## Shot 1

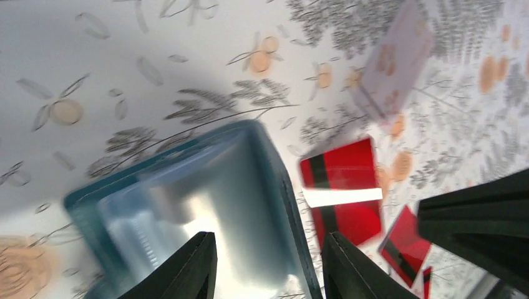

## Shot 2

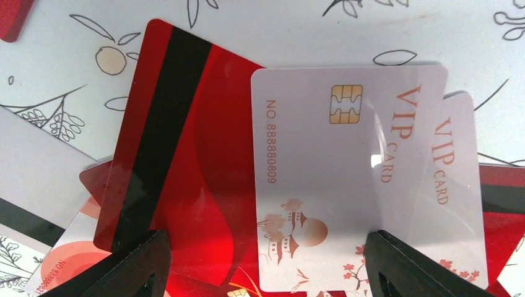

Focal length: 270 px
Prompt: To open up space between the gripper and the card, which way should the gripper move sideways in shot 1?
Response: left

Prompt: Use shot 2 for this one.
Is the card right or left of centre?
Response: right

